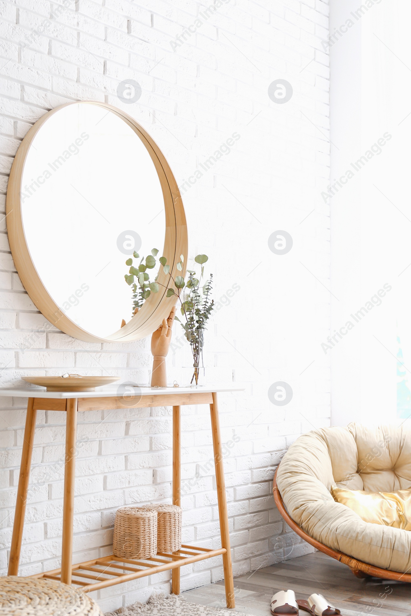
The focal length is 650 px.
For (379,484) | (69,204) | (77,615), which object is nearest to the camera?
(77,615)

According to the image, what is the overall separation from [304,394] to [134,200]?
1429 millimetres

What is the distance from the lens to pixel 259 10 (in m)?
3.08

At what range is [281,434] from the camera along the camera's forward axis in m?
3.05

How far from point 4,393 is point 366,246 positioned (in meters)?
2.18

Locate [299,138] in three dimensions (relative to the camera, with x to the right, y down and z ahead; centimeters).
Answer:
(48, -86, 329)

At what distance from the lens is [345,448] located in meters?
2.95

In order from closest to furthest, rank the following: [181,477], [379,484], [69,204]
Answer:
[69,204] → [181,477] → [379,484]

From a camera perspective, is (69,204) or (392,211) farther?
(392,211)

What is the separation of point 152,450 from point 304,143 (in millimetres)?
1812

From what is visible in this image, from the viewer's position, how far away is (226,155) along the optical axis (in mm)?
2818

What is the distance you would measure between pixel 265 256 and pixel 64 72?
1282 mm

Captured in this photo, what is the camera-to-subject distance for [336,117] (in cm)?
353

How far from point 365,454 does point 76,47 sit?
6.89 ft

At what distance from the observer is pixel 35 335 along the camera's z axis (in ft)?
6.50

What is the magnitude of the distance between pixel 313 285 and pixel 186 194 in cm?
106

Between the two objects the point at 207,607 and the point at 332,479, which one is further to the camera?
the point at 332,479

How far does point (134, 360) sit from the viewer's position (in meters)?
2.33

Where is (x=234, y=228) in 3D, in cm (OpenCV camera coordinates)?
(13, -35, 283)

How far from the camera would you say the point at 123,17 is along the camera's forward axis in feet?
7.69

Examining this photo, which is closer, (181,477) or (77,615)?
(77,615)

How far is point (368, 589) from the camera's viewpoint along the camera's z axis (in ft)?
8.05

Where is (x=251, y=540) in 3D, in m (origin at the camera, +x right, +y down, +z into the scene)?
(0.20, 1.01, 2.79)
